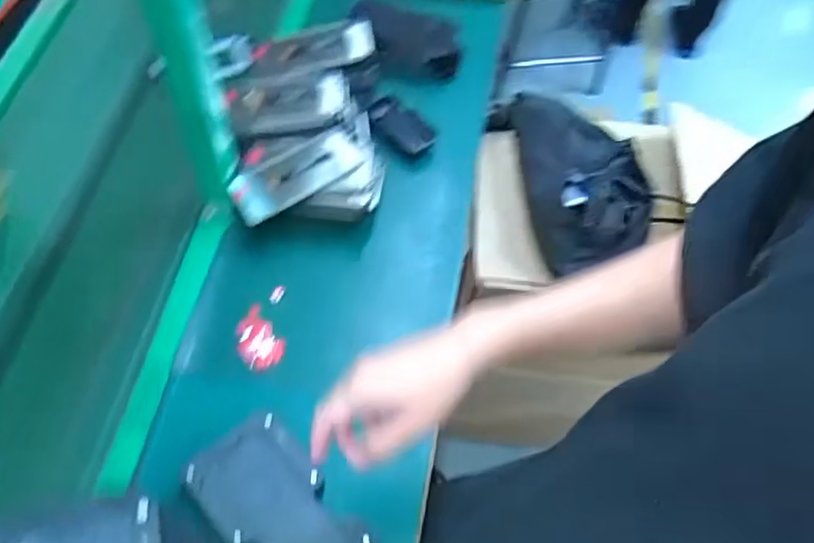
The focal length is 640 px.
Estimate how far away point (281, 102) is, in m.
0.820
